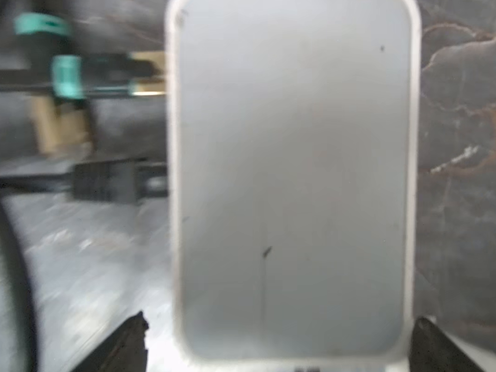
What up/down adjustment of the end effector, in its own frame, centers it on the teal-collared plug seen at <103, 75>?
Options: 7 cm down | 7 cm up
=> 7 cm up
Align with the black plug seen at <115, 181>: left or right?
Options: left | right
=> left
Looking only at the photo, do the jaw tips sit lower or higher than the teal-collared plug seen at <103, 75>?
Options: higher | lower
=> lower
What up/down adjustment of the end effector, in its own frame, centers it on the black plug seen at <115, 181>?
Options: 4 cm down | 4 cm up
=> 4 cm up
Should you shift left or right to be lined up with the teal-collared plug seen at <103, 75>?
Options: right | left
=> left
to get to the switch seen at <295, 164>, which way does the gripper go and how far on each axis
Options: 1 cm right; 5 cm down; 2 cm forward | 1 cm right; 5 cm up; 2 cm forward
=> 1 cm right; 5 cm up; 2 cm forward
